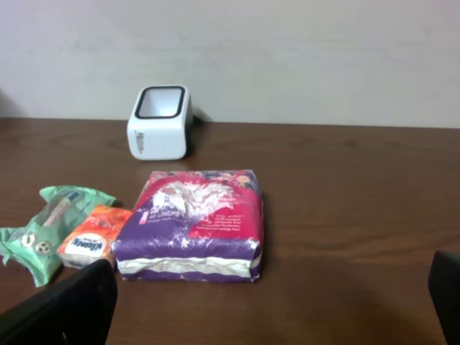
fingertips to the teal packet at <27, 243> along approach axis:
0.160 meters
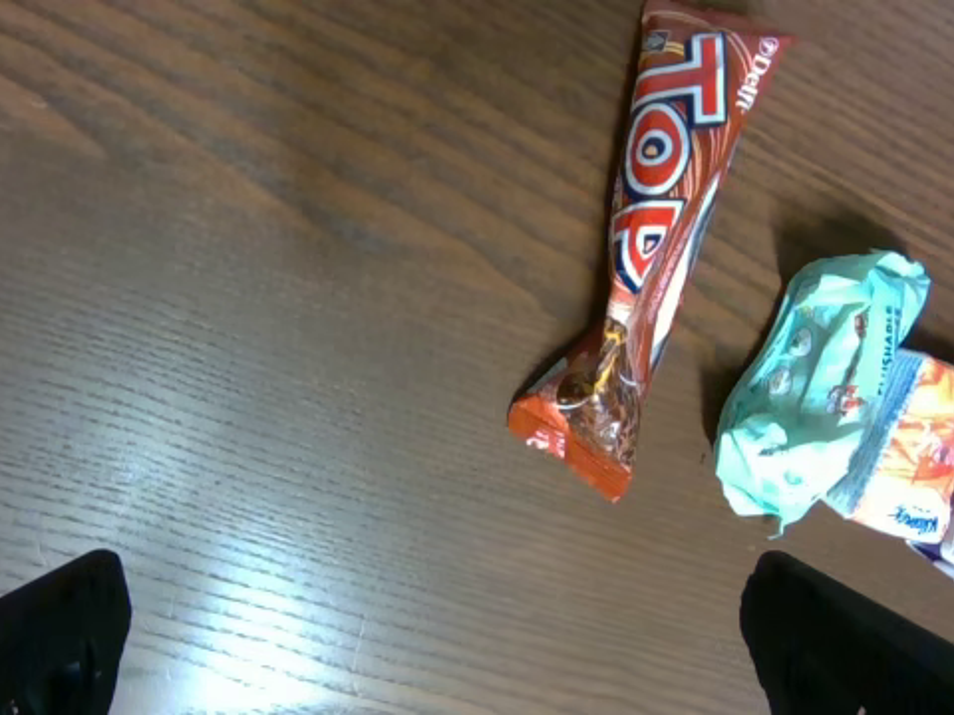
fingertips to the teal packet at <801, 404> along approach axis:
0.139 meters
